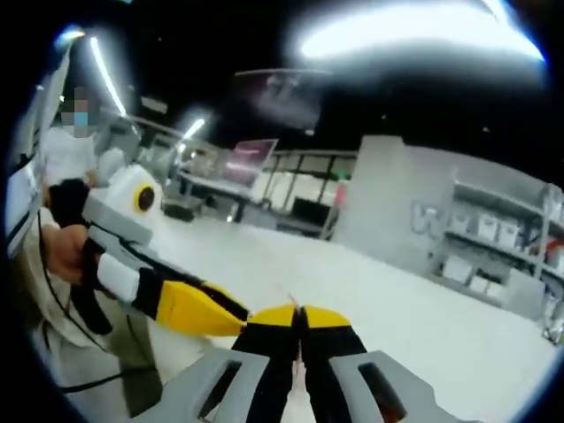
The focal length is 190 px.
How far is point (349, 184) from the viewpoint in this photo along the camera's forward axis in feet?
10.978

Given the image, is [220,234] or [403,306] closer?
[403,306]

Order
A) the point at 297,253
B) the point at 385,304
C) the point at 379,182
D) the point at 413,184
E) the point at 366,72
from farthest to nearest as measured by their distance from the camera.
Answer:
the point at 379,182
the point at 413,184
the point at 366,72
the point at 297,253
the point at 385,304

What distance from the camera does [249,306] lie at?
0.705 feet

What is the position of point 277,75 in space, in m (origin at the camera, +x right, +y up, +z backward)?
(-0.034, 0.681, -0.758)

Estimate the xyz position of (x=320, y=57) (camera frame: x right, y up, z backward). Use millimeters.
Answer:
(480, 2103, -1853)

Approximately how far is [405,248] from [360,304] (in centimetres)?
262.8

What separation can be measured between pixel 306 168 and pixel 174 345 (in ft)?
15.761

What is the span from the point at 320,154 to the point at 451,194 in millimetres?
3210

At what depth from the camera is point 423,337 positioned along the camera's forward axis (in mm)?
198

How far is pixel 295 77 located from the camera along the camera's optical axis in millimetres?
721

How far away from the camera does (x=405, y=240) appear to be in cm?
234.4

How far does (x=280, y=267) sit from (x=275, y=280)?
0.085 m

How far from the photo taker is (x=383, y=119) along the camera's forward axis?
2.755m

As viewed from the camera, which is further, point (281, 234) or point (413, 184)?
point (413, 184)

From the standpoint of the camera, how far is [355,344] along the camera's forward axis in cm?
6.0

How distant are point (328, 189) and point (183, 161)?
12.729 feet

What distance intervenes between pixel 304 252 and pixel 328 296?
0.337m

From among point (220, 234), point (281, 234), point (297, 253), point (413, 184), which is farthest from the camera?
point (413, 184)

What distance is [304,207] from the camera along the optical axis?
4.141 metres

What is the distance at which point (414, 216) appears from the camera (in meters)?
2.314

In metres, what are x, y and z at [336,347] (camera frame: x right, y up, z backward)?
(0.022, -0.056, -0.060)

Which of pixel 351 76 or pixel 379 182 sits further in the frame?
pixel 379 182
